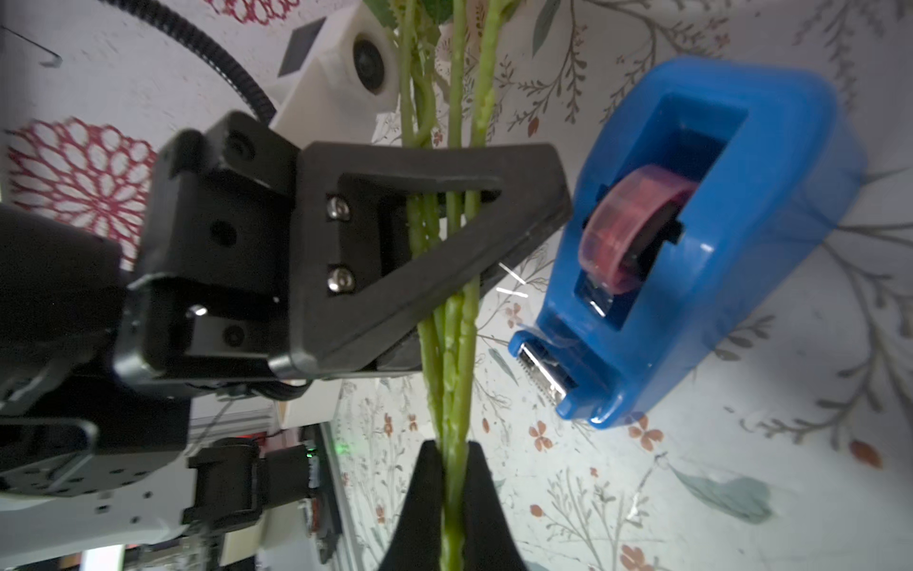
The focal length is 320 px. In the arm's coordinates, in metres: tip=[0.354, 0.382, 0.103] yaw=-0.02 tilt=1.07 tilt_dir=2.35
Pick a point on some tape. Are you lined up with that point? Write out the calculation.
Tape: pixel (731, 306)
Spot straight below the gripper: (604, 423)
Error right in the picture ~ 0.056 m
Error up in the picture ~ 0.043 m
Picture right, in the arm's axes = (cos(yaw), sin(yaw)) = (cos(-0.02), sin(-0.02)) = (1.000, -0.020)
Picture up, in the arm's axes = (-sin(yaw), cos(yaw)) = (0.020, 1.000)
Move = error right * picture right + error up * picture up = 0.056 * (1.000, -0.020) + 0.043 * (0.020, 1.000) = (0.057, 0.042) m
Goal = tip + move = (0.354, 0.382) + (0.057, 0.042) = (0.411, 0.424) m
Length of the move = sqrt(0.057**2 + 0.042**2) = 0.071 m
Lined up (within 0.02 m)? 0.071 >= 0.02, so no
